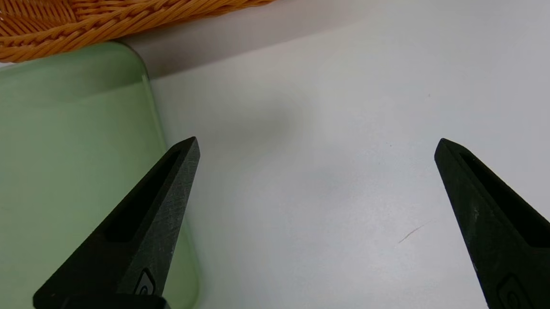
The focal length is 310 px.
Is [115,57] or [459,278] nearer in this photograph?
[459,278]

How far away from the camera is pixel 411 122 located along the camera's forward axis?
287 millimetres

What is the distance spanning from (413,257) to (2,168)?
403mm

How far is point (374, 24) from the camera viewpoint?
0.954ft

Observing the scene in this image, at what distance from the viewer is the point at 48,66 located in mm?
305

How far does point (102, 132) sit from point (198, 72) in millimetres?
108

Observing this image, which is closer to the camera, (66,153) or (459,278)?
(459,278)

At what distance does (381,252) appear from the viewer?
28.6 centimetres

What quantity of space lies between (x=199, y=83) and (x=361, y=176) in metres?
0.18

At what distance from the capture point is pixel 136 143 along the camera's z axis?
11.85 inches

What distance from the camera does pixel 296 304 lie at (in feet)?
0.95

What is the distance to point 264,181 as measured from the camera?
29.4cm

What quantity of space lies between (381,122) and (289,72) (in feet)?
0.32

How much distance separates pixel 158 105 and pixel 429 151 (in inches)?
10.25

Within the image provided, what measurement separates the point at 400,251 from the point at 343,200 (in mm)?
72

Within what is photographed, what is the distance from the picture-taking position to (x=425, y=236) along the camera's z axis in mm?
283

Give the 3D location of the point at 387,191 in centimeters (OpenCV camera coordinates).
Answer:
(10.6, 3.5, 28.7)

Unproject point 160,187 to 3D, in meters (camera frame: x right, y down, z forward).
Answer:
(-0.033, 0.010, 0.092)

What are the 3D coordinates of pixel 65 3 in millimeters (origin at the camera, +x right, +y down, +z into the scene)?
(-189, -137, 291)

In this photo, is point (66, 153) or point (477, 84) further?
point (66, 153)

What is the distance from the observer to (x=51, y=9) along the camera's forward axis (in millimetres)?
280
